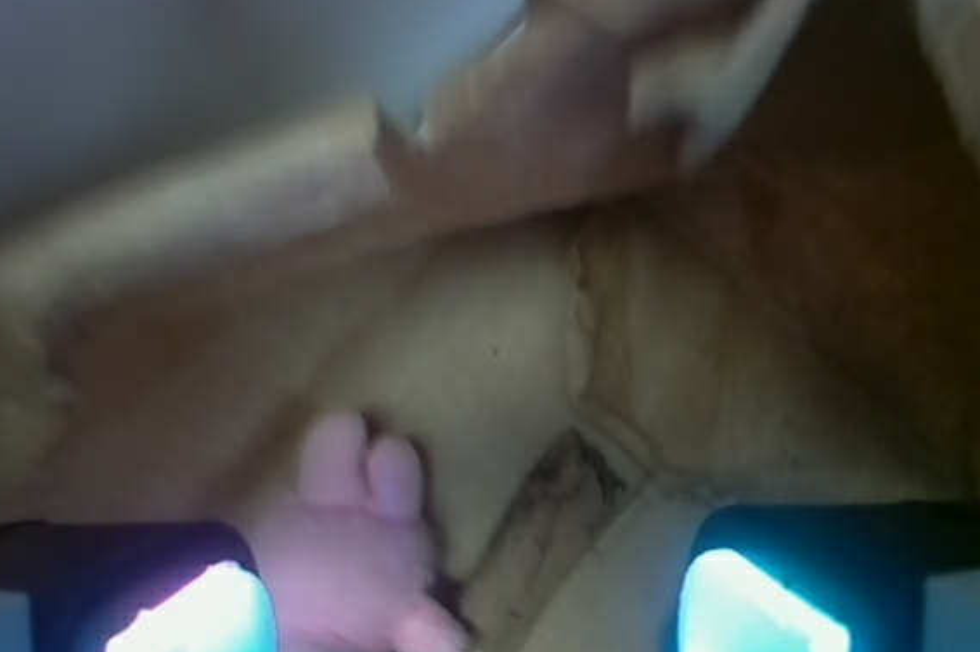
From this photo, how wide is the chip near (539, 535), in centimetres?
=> 2.0 centimetres
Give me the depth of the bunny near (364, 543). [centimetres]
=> 12.4 centimetres
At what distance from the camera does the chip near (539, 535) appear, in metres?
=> 0.134 metres
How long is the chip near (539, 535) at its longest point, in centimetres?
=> 5.4 centimetres
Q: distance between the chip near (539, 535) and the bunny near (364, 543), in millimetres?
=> 41 millimetres
